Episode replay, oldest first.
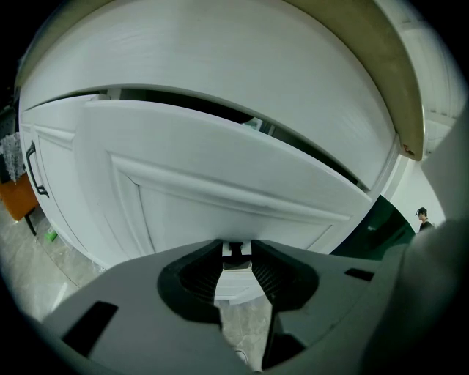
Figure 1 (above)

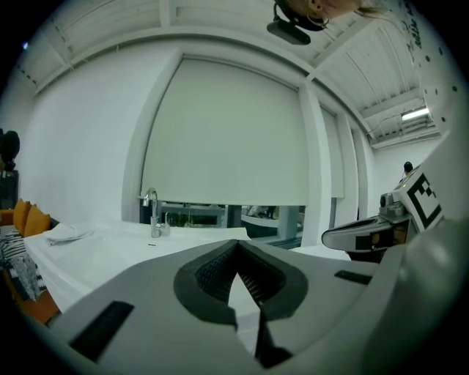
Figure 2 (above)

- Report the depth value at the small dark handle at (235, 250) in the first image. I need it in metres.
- Looks like 0.098 meters.
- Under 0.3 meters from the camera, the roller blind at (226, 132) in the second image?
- No.
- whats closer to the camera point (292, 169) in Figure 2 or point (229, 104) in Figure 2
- Point (229, 104) in Figure 2 is closest.
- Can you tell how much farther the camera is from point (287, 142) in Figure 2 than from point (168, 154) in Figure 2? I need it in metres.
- Around 0.293 meters, I think.
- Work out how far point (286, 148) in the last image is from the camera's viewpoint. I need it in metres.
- Roughly 1.007 meters.
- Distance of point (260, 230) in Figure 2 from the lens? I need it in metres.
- 1.548 meters, roughly.
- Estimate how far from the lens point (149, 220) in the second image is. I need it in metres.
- Depth: 0.773 meters.
